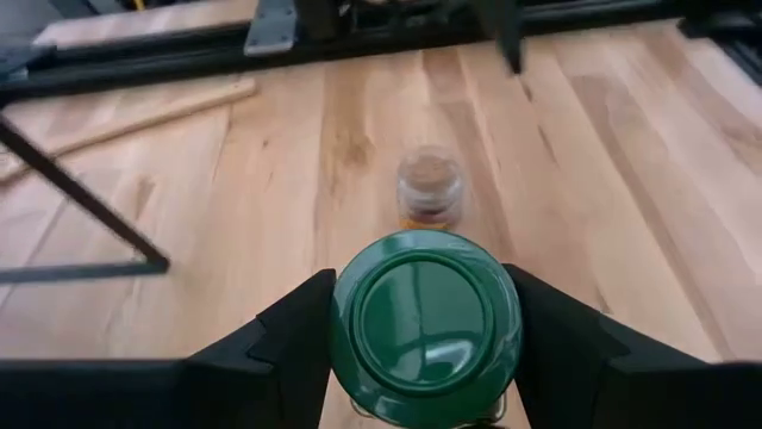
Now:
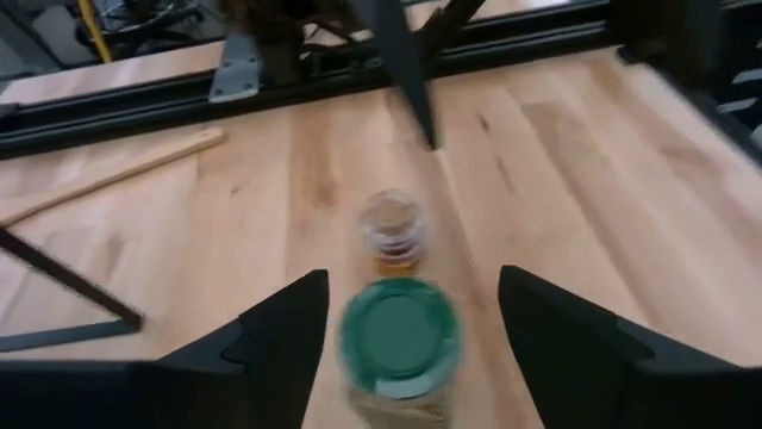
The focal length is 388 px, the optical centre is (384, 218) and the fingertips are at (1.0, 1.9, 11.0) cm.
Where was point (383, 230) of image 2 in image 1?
[420, 186]
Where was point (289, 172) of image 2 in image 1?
[321, 128]
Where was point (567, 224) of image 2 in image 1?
[611, 201]
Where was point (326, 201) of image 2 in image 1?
[358, 161]
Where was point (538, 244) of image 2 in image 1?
[579, 220]
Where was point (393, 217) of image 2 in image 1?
[431, 173]
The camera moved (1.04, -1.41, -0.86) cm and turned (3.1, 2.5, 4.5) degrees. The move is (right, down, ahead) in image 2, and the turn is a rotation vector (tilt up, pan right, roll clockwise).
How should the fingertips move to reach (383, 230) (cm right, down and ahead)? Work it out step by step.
In image 1: (420, 186)
Lens distortion: small
Corrected for the turn = (420, 186) rotated by (-3.1, -2.5, -4.5) degrees = (401, 205)
Disparity in y = 205 - 230 = -25 px
Pixels from centre = 205 - 218 = -13 px
Depth = (focal length * move down - pixels from centre * move ahead) / disparity = (388 * (-1.41) - (-13) * (-0.86)) / (-25) = (-547.08 - 11.18) / (-25) = -558.26 / (-25) = 22.3 cm
Right of the camera = (x - centre x) * depth / focal length = (383 - 384) * 22.3 / 388 = -0.1 cm
Down from the camera = (y - centre y) * depth / focal length = (230 - 218) * 22.3 / 388 = 0.7 cm
From the fingertips = (right, down, depth) - fingertips = (-0.1, 0.7, 22.3) - (1.0, 1.9, 11.0) = (-1.1, -1.2, 11.3) cm
Between the fingers? no
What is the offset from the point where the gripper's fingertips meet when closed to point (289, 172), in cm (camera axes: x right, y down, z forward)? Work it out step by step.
In image 1: (321, 128)
Lens distortion: small
Corrected for the turn = (321, 128) rotated by (-3.1, -2.5, -4.5) degrees = (298, 155)
Disparity in y = 155 - 172 = -17 px
Pixels from centre = 155 - 218 = -63 px
Depth = (focal length * move down - pixels from centre * move ahead) / disparity = (388 * (-1.41) - (-63) * (-0.86)) / (-17) = (-547.08 - 54.18) / (-17) = -601.26 / (-17) = 35.4 cm
Right of the camera = (x - centre x) * depth / focal length = (289 - 384) * 35.4 / 388 = -8.7 cm
Down from the camera = (y - centre y) * depth / focal length = (172 - 218) * 35.4 / 388 = -4.2 cm
From the fingertips = (right, down, depth) - fingertips = (-8.7, -4.2, 35.4) - (1.0, 1.9, 11.0) = (-9.7, -6.1, 24.4) cm
Between the fingers? no
